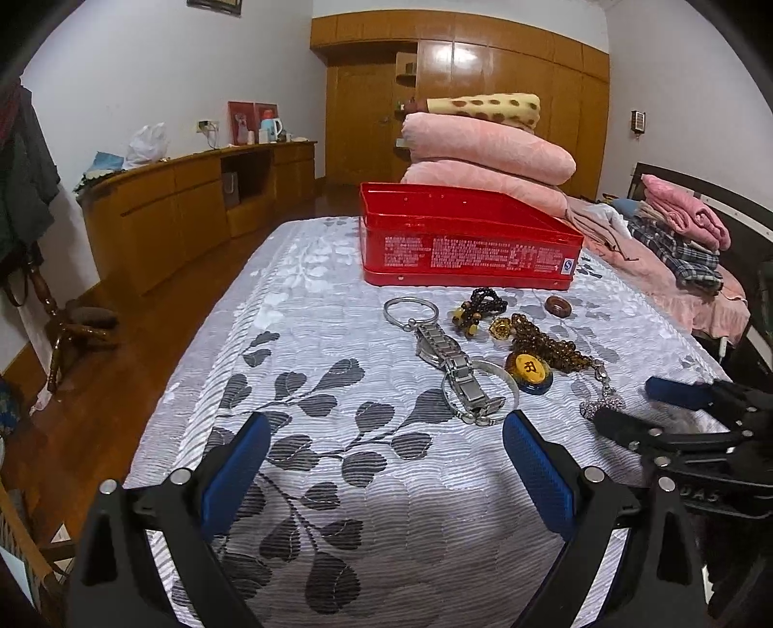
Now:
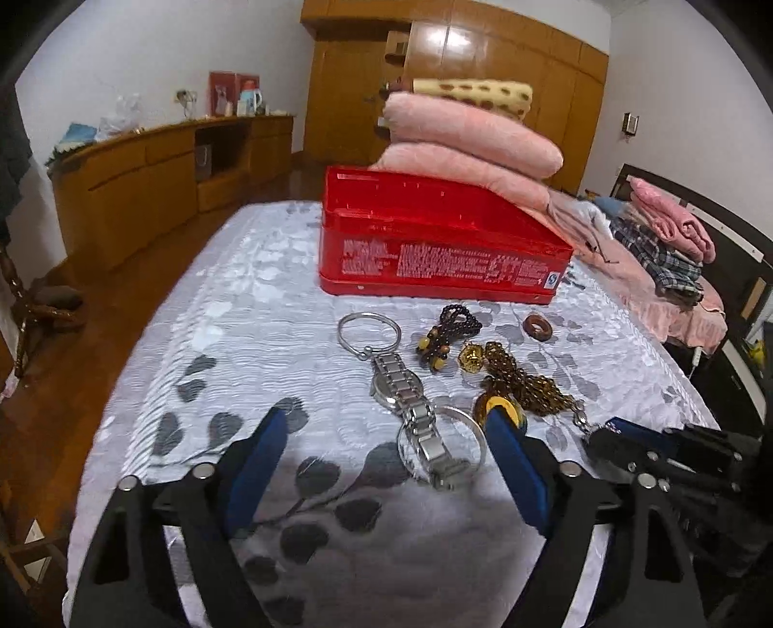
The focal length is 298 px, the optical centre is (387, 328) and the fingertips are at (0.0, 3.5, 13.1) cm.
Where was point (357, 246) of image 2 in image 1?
[396, 241]
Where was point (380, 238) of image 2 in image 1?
[415, 233]
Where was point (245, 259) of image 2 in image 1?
[294, 261]
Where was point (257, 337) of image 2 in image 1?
[313, 317]
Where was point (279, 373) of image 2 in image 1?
[336, 341]
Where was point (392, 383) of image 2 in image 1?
[434, 344]
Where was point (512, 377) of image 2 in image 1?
[536, 339]
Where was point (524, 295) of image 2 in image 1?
[544, 281]
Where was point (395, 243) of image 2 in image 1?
[428, 238]
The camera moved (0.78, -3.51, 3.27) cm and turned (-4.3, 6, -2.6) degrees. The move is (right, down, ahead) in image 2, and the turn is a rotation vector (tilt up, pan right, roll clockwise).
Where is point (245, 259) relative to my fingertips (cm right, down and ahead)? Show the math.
Match in image 1: (294, 261)
Lens distortion: too large to triangulate
Depth ≈ 26.5 cm
Right of the camera ≈ -14.1 cm
Down from the camera ≈ -6.9 cm
From the fingertips = (right, down, depth) − fingertips = (-14.1, -6.9, 26.5) − (0.0, 3.5, 13.1) = (-14.1, -10.4, 13.4) cm
If I closed now, would that point be between the fingertips? no
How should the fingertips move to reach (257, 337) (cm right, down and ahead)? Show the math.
Match in image 1: (313, 317)
Lens distortion: small
Without the rotation = (313, 317) rotated by (4.3, -6, 2.6) degrees = (279, 290)
Disparity in y = 290 − 337 = -47 px
Pixels from centre = 290 − 328 = -38 px
Depth = (focal length × move down − pixels from centre × move ahead) ÷ disparity = (298 × (-3.51) − (-38) × 3.27) ÷ (-47) = (-1045.98 − (-124.26)) ÷ (-47) = -921.72 ÷ (-47) = 19.6 cm
Right of the camera ≈ -9.2 cm
Down from the camera ≈ 0.6 cm
From the fingertips = (right, down, depth) − fingertips = (-9.2, 0.6, 19.6) − (0.0, 3.5, 13.1) = (-9.2, -2.9, 6.5) cm
If I closed now, would that point be between the fingertips? no
